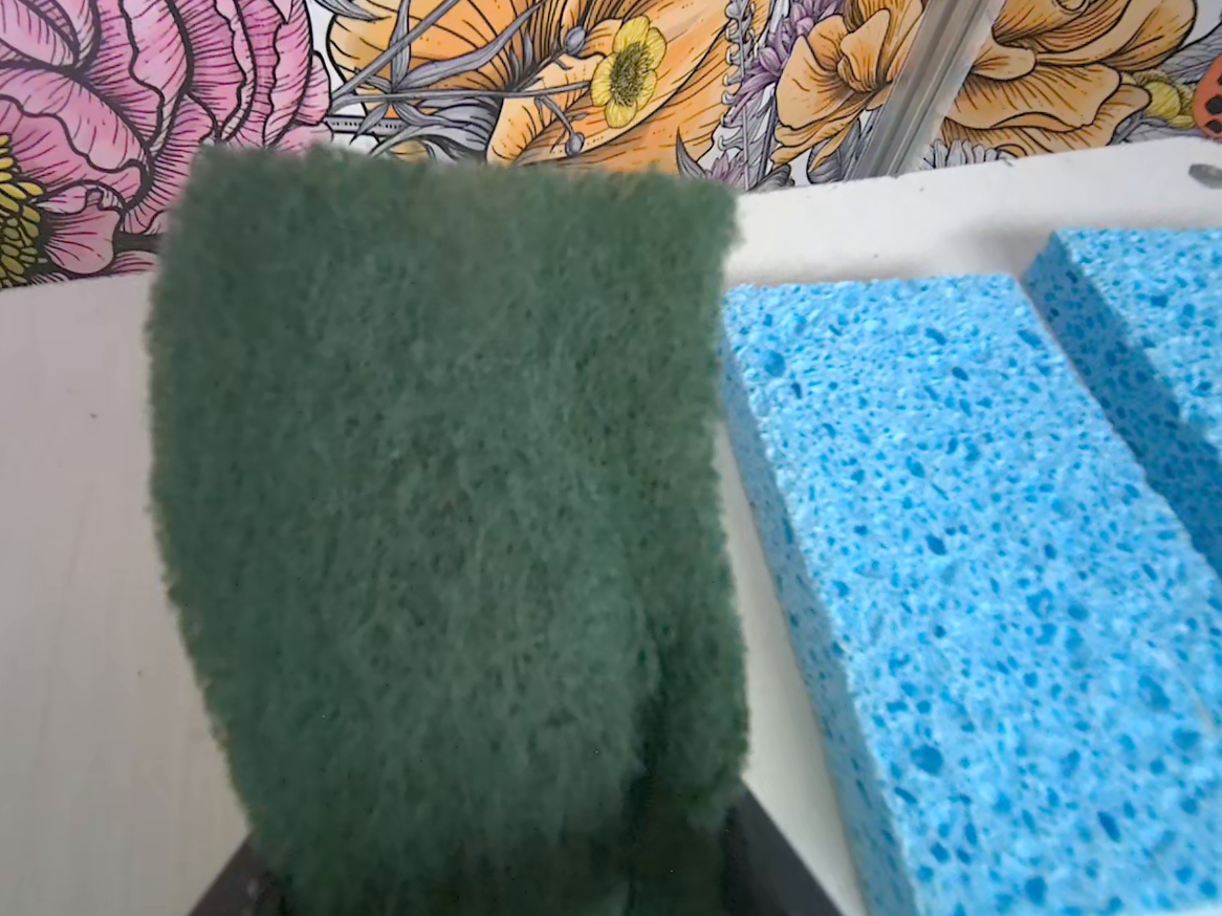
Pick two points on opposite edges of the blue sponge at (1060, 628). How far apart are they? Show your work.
True span ≈ 11.9 cm
Endpoints: (958, 278), (1143, 912)
Span in pixels = √((1143 - 958)² + (912 - 278)²) = 660 px
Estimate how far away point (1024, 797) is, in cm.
10.6
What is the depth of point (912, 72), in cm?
62.9
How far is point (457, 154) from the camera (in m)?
0.413
